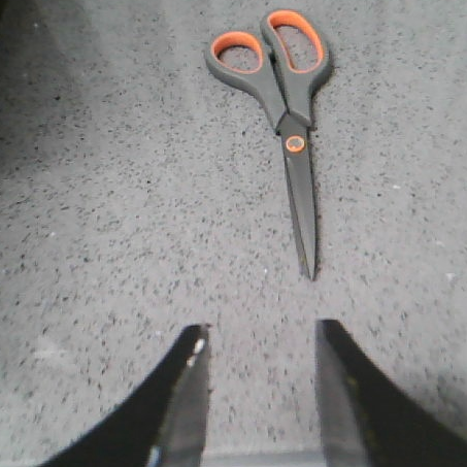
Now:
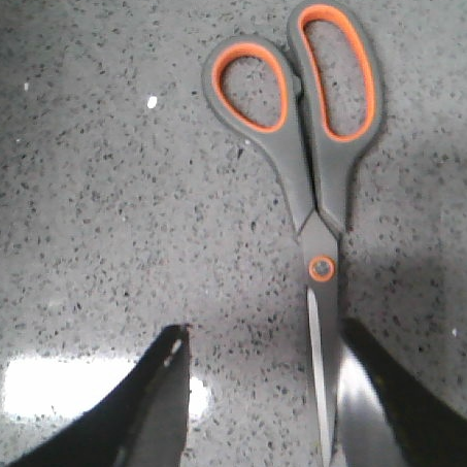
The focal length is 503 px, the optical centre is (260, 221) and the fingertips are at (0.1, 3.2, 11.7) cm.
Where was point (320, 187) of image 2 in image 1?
[289, 99]
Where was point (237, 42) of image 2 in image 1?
[226, 33]
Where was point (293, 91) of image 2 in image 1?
[266, 51]
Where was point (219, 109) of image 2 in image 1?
[215, 65]
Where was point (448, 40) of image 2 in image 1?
[371, 27]
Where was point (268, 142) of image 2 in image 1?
[250, 78]
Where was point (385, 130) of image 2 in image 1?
[334, 74]
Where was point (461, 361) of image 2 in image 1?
[412, 199]
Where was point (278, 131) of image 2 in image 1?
[257, 71]
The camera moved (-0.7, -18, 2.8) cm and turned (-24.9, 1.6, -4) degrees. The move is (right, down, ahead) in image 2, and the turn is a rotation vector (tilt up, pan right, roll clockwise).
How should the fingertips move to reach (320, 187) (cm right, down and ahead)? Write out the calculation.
Match in image 1: (289, 99)
Lens distortion: small
With the camera's turn undone = (289, 99) rotated by (24.9, -1.6, 4) degrees = (299, -176)
Shift in y = -176 − 187 = -363 px
Pixels from centre = -176 − 221 = -397 px
Depth = (focal length × move down − pixels from centre × move ahead) ÷ shift = (503 × (-18) − (-397) × 2.8) ÷ (-363) = (-9054 − (-1111.6)) ÷ (-363) = -7942.4 ÷ (-363) = 21.9 cm
Right of the camera = (x − centre x) × depth ÷ focal length = (320 − 260) × 21.9 ÷ 503 = 2.6 cm
Down from the camera = (y − centre y) × depth ÷ focal length = (187 − 221) × 21.9 ÷ 503 = -1.5 cm
Offset = (right, down, depth) − fingertips = (2.6, -1.5, 21.9) − (0.1, 3.2, 11.7) = (2.5, -4.7, 10.2) cm
Between the fingers? no
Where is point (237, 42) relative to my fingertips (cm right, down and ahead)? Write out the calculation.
Match in image 1: (226, 33)
Lens distortion: small
With the camera's turn undone = (226, 33) rotated by (24.9, -1.6, 4) degrees = (225, -293)
Shift in y = -293 − 42 = -335 px
Pixels from centre = -293 − 221 = -514 px
Depth = (focal length × move down − pixels from centre × move ahead) ÷ shift = (503 × (-18) − (-514) × 2.8) ÷ (-335) = (-9054 − (-1439.2)) ÷ (-335) = -7614.8 ÷ (-335) = 22.7 cm
Right of the camera = (x − centre x) × depth ÷ focal length = (237 − 260) × 22.7 ÷ 503 = -1.0 cm
Down from the camera = (y − centre y) × depth ÷ focal length = (42 − 221) × 22.7 ÷ 503 = -8.1 cm
Offset = (right, down, depth) − fingertips = (-1.0, -8.1, 22.7) − (0.1, 3.2, 11.7) = (-1.1, -11.3, 11.0) cm
Between the fingers? no
